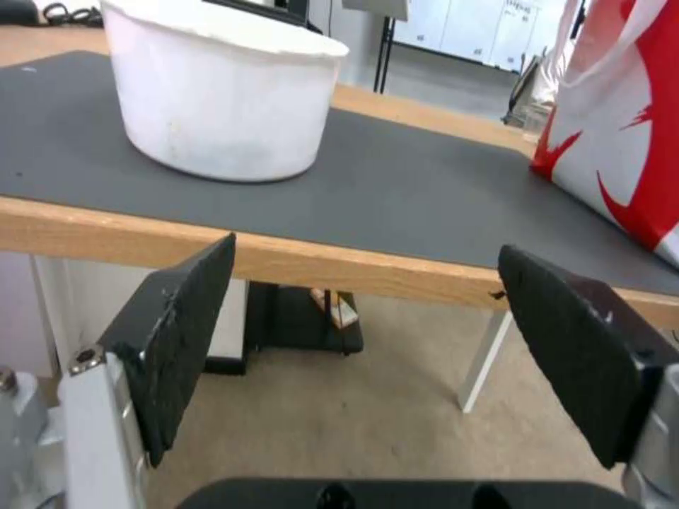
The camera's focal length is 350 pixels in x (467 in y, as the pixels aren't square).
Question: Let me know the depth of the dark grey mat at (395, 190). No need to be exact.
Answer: It's roughly 39 centimeters from the lens.

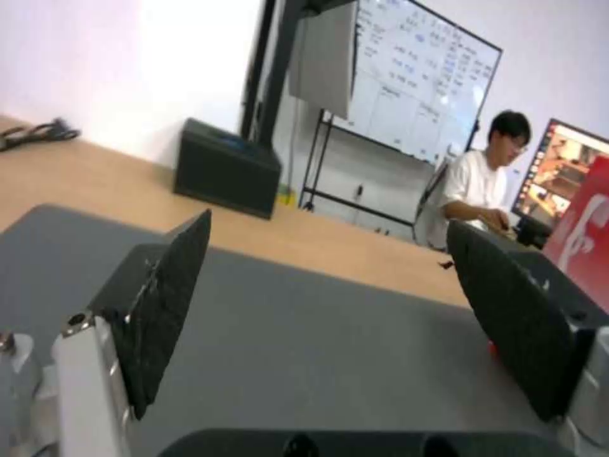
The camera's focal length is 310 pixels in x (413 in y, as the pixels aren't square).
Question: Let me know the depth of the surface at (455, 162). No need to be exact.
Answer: It's roughly 219 centimeters from the lens.

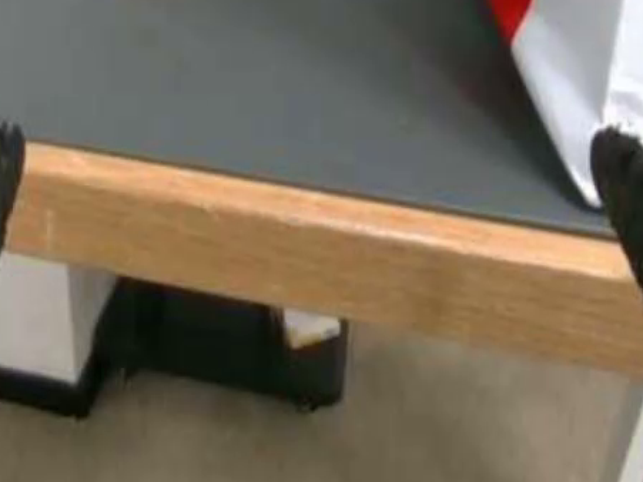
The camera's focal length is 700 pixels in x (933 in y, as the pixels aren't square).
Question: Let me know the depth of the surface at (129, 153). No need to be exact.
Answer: It's roughly 23 centimeters from the lens.

